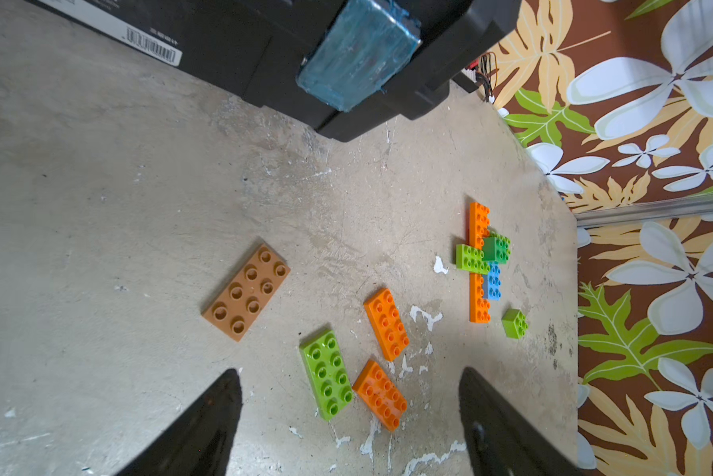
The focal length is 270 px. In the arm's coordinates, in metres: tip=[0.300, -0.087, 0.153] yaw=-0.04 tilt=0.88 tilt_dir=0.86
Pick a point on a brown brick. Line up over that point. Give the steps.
Brown brick: at (247, 293)
Where the gripper would land: (246, 333)
Error right in the picture ≈ -0.001 m
Error up in the picture ≈ 0.027 m
Picture right, in the arm's axes = (cos(yaw), sin(yaw)) = (cos(-0.04), sin(-0.04)) = (0.999, -0.040)
Picture up, in the arm's axes = (-sin(yaw), cos(yaw)) = (0.040, 0.999)
Move = error right * picture right + error up * picture up = -0.001 * (0.999, -0.040) + 0.027 * (0.040, 0.999) = (0.000, 0.027) m
Target = tip + move = (0.300, -0.087) + (0.000, 0.027) = (0.300, -0.060) m
Length of the move = sqrt(0.000^2 + 0.027^2) = 0.027 m
Already lined up (within 0.02 m)? 0.027 >= 0.02, so no
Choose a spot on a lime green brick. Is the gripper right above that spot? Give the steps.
Lime green brick: at (327, 375)
Where the gripper would land: (246, 333)
Error right in the picture ≈ 0.070 m
Error up in the picture ≈ -0.039 m
Picture right, in the arm's axes = (cos(yaw), sin(yaw)) = (cos(-0.04), sin(-0.04)) = (0.999, -0.040)
Picture up, in the arm's axes = (-sin(yaw), cos(yaw)) = (0.040, 0.999)
Move = error right * picture right + error up * picture up = 0.070 * (0.999, -0.040) + (-0.039) * (0.040, 0.999) = (0.068, -0.042) m
Target = tip + move = (0.300, -0.087) + (0.068, -0.042) = (0.368, -0.129) m
Length of the move = sqrt(0.068^2 + (-0.042)^2) = 0.080 m
Lined up (within 0.02 m)? 0.080 >= 0.02, so no
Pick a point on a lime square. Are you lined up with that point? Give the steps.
Lime square: at (515, 323)
Where the gripper would land: (246, 333)
Error right in the picture ≈ 0.407 m
Error up in the picture ≈ -0.025 m (measured in the arm's xy plane; from this camera angle, the point appears above the landing spot)
Picture right, in the arm's axes = (cos(yaw), sin(yaw)) = (cos(-0.04), sin(-0.04)) = (0.999, -0.040)
Picture up, in the arm's axes = (-sin(yaw), cos(yaw)) = (0.040, 0.999)
Move = error right * picture right + error up * picture up = 0.407 * (0.999, -0.040) + (-0.025) * (0.040, 0.999) = (0.406, -0.041) m
Target = tip + move = (0.300, -0.087) + (0.406, -0.041) = (0.706, -0.128) m
Length of the move = sqrt(0.406^2 + (-0.041)^2) = 0.408 m
Lined up (within 0.02 m)? 0.408 >= 0.02, so no
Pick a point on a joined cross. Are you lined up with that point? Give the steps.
Joined cross: at (481, 263)
Where the gripper would land: (246, 333)
Error right in the picture ≈ 0.308 m
Error up in the picture ≈ 0.059 m
Picture right, in the arm's axes = (cos(yaw), sin(yaw)) = (cos(-0.04), sin(-0.04)) = (0.999, -0.040)
Picture up, in the arm's axes = (-sin(yaw), cos(yaw)) = (0.040, 0.999)
Move = error right * picture right + error up * picture up = 0.308 * (0.999, -0.040) + 0.059 * (0.040, 0.999) = (0.310, 0.047) m
Target = tip + move = (0.300, -0.087) + (0.310, 0.047) = (0.610, -0.040) m
Length of the move = sqrt(0.310^2 + 0.047^2) = 0.314 m
Lined up (within 0.02 m)? 0.314 >= 0.02, so no
